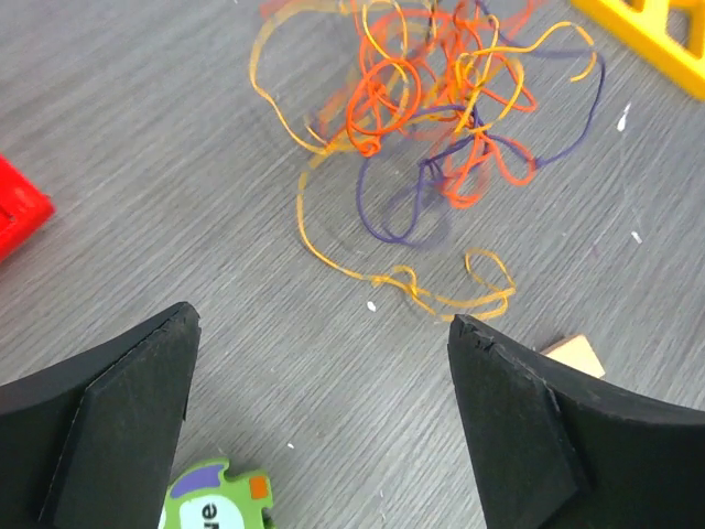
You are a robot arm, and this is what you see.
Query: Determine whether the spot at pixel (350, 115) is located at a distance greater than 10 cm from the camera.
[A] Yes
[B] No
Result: A
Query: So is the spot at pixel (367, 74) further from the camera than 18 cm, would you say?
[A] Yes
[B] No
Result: A
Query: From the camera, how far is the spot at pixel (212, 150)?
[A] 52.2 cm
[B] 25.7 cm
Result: B
